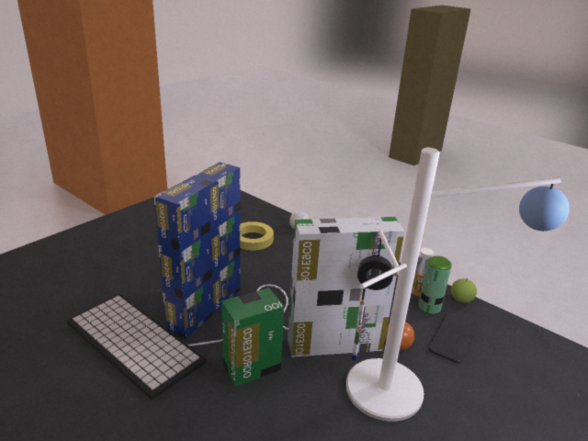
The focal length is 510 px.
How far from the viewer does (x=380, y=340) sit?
3.472 ft

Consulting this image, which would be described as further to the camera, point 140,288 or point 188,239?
point 140,288

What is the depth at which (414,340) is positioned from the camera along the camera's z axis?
110.8 cm

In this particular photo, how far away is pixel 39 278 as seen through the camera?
1.229m

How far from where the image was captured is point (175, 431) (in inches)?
34.49

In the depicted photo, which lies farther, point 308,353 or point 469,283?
point 469,283

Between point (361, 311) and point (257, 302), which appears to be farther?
point (257, 302)

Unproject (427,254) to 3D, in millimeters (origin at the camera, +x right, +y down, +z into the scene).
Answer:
(310, 80, 1177)

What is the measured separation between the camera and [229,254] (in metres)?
1.135

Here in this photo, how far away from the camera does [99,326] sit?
3.509ft

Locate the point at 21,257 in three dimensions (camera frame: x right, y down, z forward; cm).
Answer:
(-69.9, 9.5, 130.2)

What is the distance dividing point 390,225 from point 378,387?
310 mm

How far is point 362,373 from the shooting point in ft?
3.269

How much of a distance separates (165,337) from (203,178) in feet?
1.116

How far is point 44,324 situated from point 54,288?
5.05 inches

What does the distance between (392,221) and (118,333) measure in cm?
60.7

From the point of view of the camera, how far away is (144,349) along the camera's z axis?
3.342ft
